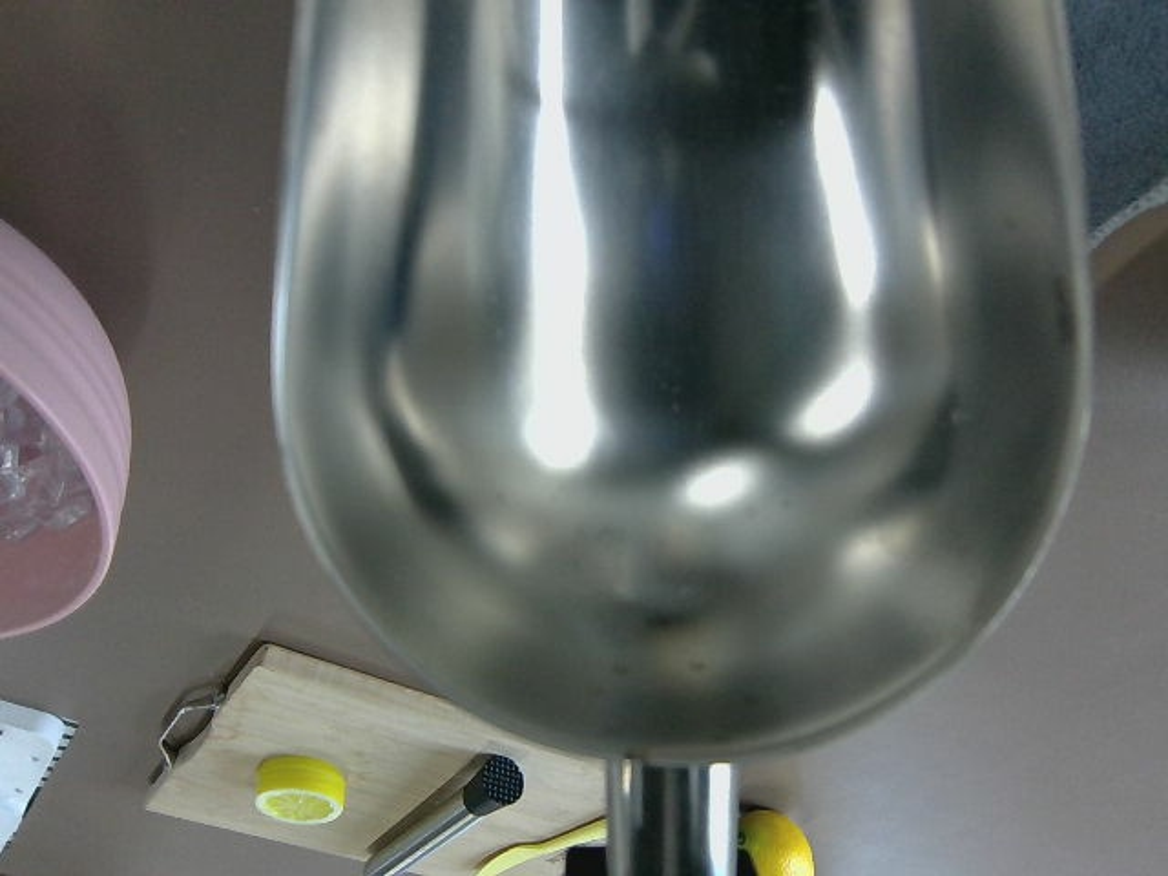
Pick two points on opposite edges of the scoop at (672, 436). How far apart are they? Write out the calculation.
Physical span ≈ 15.2 cm
Edge pixels: (280, 436), (1083, 436)
Span in pixels = 1083 - 280 = 803 px
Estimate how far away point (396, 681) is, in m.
0.531
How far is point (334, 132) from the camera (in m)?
0.155
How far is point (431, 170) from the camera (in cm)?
14.6
